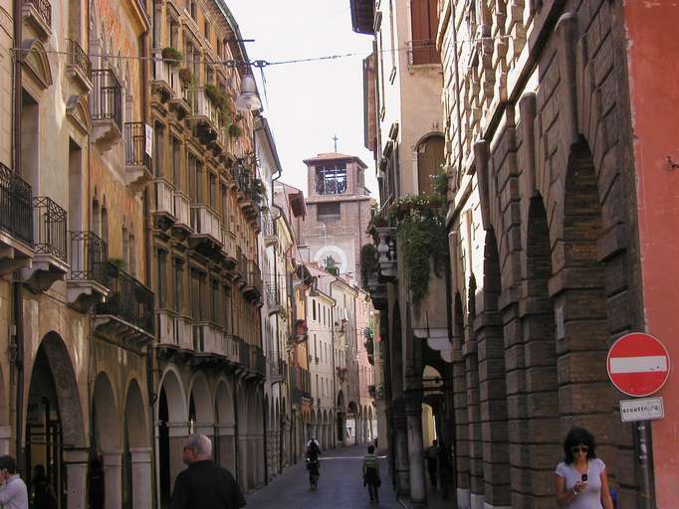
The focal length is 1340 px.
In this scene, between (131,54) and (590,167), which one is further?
(131,54)

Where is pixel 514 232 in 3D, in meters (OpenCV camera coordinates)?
(2.32, -0.30, 17.73)

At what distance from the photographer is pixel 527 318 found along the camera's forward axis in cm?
1734

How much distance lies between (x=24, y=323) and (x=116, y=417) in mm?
7452

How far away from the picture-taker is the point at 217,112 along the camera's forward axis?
42.1m

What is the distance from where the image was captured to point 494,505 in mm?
21156

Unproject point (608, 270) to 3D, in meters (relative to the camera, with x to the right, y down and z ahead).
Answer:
(2.46, 0.15, 12.23)

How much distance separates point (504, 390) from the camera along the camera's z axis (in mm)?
21094

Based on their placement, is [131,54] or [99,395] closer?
[99,395]

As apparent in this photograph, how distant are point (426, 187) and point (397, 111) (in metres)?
2.17

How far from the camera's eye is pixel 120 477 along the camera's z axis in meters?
26.7

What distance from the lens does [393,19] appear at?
3472 cm

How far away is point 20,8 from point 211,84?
2223 centimetres

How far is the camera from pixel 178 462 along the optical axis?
33562 mm

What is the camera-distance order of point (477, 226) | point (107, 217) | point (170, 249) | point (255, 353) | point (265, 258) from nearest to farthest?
1. point (477, 226)
2. point (107, 217)
3. point (170, 249)
4. point (255, 353)
5. point (265, 258)

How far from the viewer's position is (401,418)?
3841cm

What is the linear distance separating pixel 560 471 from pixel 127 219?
20.0 m

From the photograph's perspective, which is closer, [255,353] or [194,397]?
[194,397]

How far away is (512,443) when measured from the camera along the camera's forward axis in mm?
18703

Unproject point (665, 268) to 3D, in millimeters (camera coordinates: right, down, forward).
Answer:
(2701, 120, 11086)

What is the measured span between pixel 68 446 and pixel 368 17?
2845cm

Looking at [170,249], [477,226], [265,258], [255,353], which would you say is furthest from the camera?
[265,258]

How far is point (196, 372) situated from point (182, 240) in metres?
3.92
